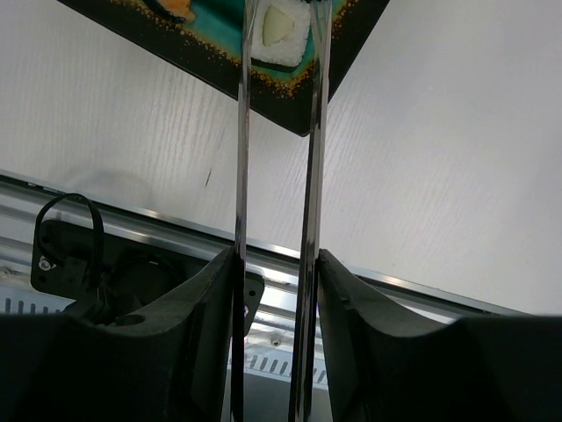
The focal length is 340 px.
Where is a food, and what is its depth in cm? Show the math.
Pixel: (282, 25)
Edges: (254, 27), (307, 36)
Span in the image = √((307 − 254)² + (36 − 27)²) = 54 px
Physical span ≈ 3.4 cm
Depth = focal length × physical span ÷ span in the image = 340 × 3.4 ÷ 54 = 21.4 cm
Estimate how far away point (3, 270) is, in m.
0.296
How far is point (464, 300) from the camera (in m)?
0.343
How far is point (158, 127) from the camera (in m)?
0.263
